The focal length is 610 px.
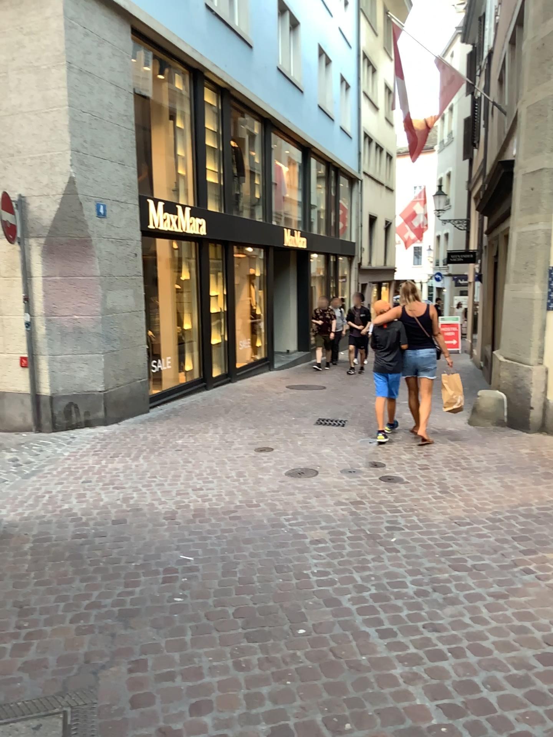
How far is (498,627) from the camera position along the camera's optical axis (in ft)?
8.54

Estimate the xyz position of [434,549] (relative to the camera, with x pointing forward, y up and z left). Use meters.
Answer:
(3.44, -1.07, -0.90)

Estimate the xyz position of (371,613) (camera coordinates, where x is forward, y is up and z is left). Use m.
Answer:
(2.73, -1.13, -0.43)

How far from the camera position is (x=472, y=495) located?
4406mm

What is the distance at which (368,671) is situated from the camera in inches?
90.4

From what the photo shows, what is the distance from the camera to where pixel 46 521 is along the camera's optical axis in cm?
397

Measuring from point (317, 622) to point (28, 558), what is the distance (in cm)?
171

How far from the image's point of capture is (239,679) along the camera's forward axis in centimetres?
226

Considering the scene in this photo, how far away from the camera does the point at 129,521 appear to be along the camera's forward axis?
12.9 feet

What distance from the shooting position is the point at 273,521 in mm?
3941

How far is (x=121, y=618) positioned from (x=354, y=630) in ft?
3.35

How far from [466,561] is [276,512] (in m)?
1.31

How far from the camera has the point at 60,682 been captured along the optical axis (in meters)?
2.25

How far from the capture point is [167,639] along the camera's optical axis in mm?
2529

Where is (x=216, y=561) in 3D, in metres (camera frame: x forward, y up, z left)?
(3.31, -1.09, 0.32)
